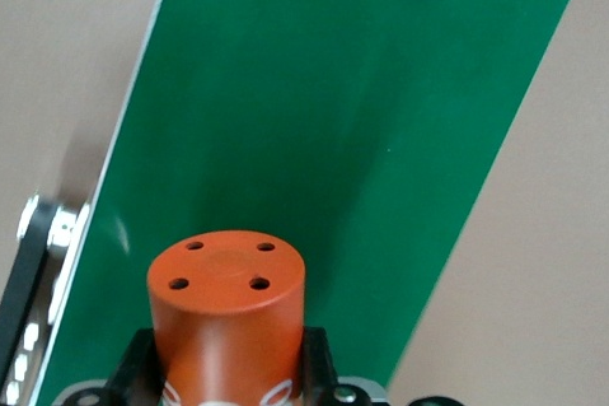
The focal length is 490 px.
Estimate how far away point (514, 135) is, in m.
0.287
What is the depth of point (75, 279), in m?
0.188
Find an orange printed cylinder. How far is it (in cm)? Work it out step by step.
Position in the image: (223, 346)
Endpoints: (157, 349), (301, 349)
Apparent size = 301 - 157 = 144 px
Real size ≈ 4.1 cm
Depth = focal length · real size / apparent size = 490 · 4.1 / 144 = 14.0 cm
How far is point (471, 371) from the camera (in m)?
0.324
